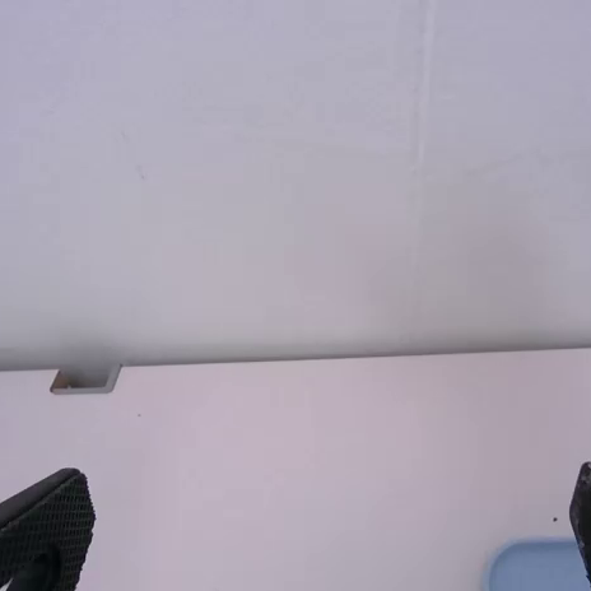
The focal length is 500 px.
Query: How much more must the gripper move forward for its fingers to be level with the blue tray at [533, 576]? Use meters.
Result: 0.155 m in the pointing direction.
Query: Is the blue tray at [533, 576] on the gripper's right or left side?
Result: The blue tray at [533, 576]? right.
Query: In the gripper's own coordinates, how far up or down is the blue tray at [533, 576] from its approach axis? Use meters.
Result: It's 0.236 m down in the gripper's frame.
